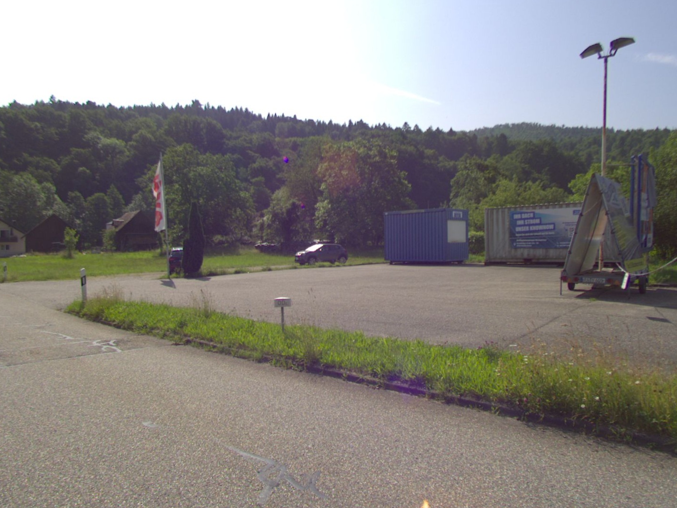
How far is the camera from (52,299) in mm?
16716

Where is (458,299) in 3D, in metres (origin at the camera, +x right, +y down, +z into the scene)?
(2.98, 1.10, 11.91)

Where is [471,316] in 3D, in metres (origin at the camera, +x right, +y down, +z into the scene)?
(2.59, 1.18, 9.35)

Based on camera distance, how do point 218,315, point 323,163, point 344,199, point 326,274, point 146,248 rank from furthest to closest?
1. point 146,248
2. point 323,163
3. point 344,199
4. point 326,274
5. point 218,315

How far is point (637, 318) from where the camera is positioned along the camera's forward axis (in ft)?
29.2

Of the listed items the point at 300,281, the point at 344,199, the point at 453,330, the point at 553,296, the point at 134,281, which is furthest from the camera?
the point at 344,199

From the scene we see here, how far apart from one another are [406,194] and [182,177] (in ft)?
102

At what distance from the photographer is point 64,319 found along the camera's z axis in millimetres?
12047

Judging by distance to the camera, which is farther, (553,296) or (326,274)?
(326,274)

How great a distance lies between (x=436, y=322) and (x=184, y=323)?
4.82m

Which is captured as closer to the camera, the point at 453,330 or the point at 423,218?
the point at 453,330

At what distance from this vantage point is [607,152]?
46.5 ft

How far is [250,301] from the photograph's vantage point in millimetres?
13090

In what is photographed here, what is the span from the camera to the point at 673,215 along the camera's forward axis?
2195 centimetres

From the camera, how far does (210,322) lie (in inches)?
356

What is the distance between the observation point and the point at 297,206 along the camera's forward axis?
56.4 m

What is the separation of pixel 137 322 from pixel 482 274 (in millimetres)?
13579

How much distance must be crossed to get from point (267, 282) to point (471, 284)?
300 inches

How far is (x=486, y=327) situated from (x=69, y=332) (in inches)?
340

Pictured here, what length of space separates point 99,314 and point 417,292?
336 inches

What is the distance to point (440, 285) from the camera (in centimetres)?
1574

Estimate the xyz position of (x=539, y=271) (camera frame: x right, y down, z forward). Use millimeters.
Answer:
(8221, 678, 19795)
